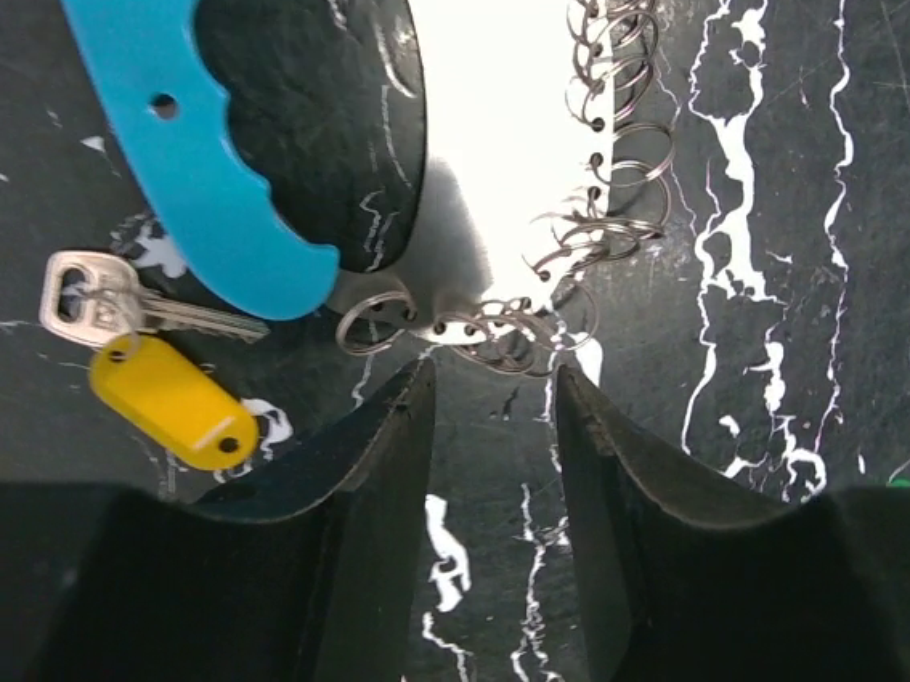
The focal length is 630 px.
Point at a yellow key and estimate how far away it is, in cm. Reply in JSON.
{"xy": [140, 376], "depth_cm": 16.5}
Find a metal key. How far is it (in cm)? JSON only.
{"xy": [116, 305], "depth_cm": 16.0}
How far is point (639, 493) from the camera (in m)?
0.07
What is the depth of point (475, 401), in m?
0.20
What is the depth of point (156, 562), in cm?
3.6
